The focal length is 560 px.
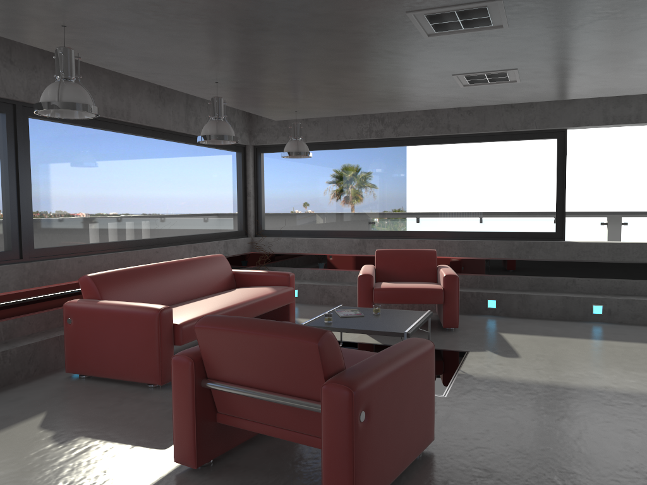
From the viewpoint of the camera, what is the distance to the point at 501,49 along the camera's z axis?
4247 millimetres

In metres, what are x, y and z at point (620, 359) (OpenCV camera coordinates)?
(2.80, 1.10, 5.27)

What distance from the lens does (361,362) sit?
284 centimetres

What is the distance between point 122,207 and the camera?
258 inches

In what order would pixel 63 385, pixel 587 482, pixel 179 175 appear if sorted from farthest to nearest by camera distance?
pixel 179 175 > pixel 63 385 > pixel 587 482

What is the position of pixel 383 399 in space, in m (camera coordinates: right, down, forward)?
(0.29, 0.77, 2.73)

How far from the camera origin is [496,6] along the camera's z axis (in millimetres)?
3337

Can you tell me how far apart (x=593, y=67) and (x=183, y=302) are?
4.43 metres

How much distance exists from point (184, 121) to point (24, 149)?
2.47 meters

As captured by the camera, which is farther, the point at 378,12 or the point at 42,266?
the point at 42,266

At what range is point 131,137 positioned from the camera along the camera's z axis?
6.68 metres

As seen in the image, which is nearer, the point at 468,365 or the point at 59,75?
the point at 59,75

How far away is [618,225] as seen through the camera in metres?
9.25

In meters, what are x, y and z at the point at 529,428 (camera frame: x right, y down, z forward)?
(1.35, 1.22, 3.68)

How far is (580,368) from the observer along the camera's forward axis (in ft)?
16.4

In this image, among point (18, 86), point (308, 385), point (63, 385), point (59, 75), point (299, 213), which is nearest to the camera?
point (308, 385)

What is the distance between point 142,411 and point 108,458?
29.6 inches

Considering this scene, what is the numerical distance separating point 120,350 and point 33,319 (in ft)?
4.11

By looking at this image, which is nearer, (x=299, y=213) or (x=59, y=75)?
(x=59, y=75)

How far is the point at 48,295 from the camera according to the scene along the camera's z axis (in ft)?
17.8

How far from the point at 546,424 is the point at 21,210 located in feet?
15.7

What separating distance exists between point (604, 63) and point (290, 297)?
394 cm

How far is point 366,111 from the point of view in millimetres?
6987
